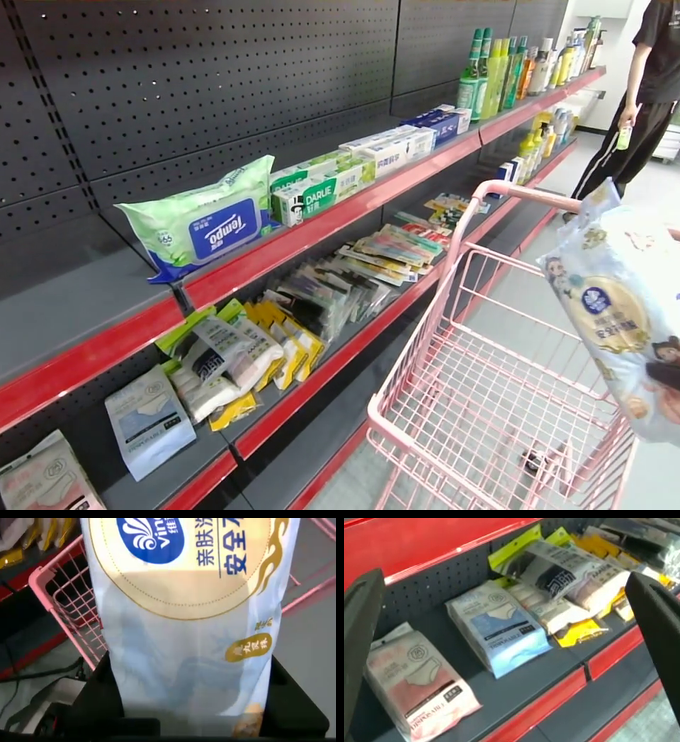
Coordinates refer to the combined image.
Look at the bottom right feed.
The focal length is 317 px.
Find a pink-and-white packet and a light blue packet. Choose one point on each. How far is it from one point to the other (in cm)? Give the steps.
Pink-and-white packet: at (422, 686), depth ≈ 50.4 cm
Light blue packet: at (498, 624), depth ≈ 57.9 cm
Gap in the image plane ≈ 15.6 cm
Depth gap = 57.9 - 50.4 = 7.5 cm
Total distance = sqrt(gap in the image plane^2 + depth gap^2) = sqrt(15.6^2 + 7.5^2) = 17.3 cm
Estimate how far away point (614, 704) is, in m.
0.905
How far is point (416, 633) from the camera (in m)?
0.579
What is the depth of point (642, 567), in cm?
67.6
